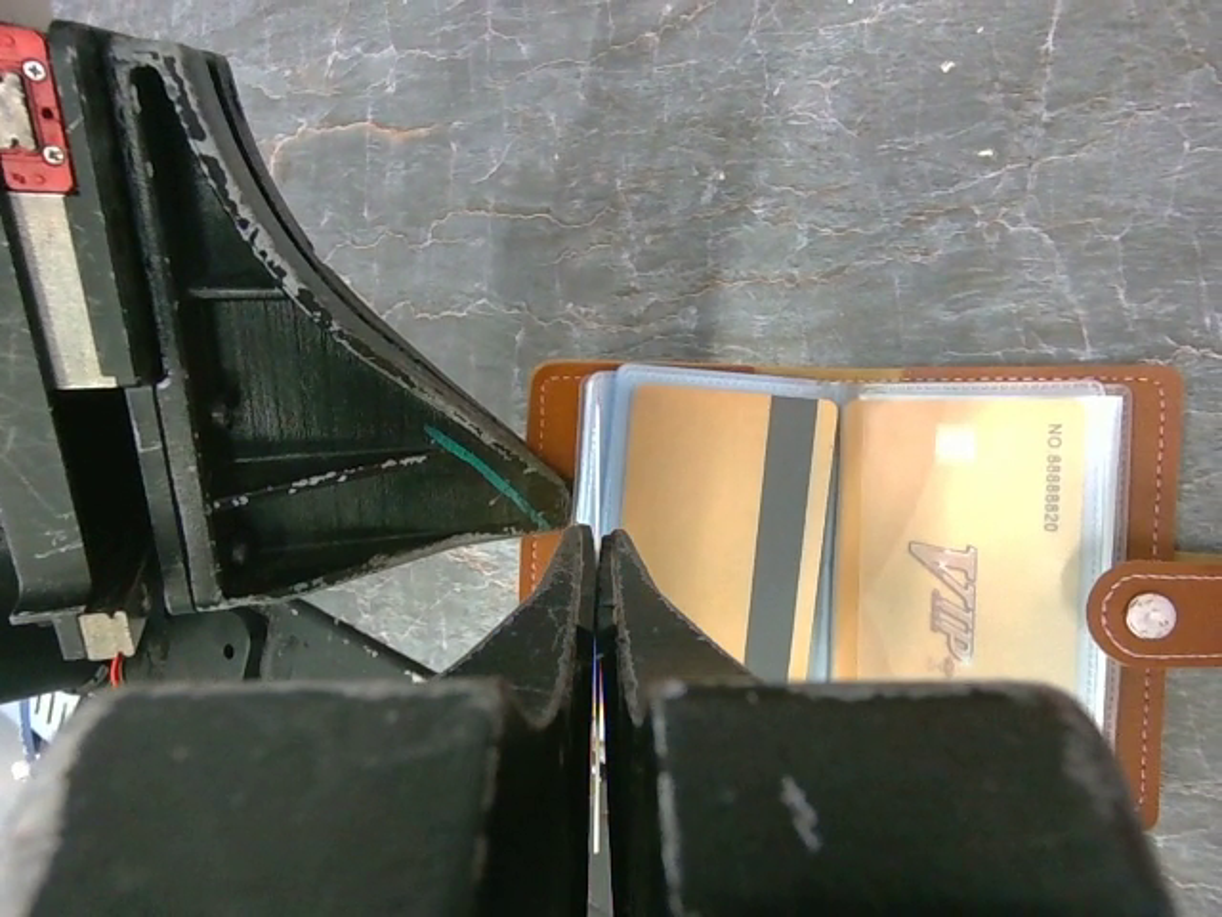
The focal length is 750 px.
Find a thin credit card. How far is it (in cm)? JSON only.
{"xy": [728, 469], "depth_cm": 18.6}
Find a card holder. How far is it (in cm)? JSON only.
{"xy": [1152, 587], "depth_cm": 14.9}
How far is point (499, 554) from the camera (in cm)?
25.2
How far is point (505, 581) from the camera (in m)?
0.25
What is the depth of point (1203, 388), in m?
0.17
